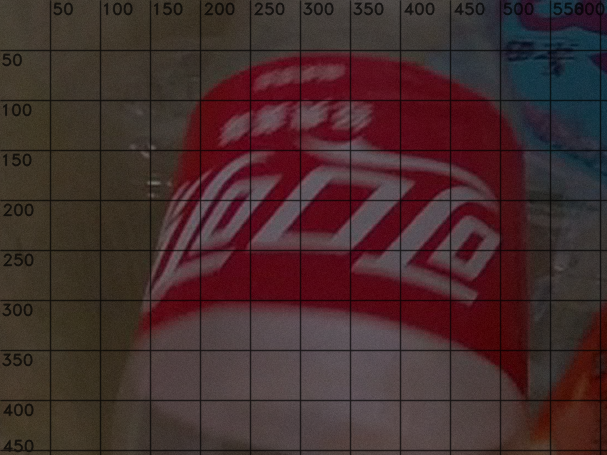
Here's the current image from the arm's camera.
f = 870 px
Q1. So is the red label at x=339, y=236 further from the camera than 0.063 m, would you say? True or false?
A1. True.

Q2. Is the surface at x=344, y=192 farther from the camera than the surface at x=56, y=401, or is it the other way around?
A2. surface at x=56, y=401

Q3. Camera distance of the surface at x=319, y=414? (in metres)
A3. 0.103

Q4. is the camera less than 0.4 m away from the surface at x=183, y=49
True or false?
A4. True.

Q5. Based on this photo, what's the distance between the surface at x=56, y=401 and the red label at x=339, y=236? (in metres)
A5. 0.076

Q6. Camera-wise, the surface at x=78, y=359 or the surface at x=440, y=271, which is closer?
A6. surface at x=440, y=271

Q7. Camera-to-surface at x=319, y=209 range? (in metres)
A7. 0.115

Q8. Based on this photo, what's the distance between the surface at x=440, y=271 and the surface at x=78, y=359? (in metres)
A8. 0.089

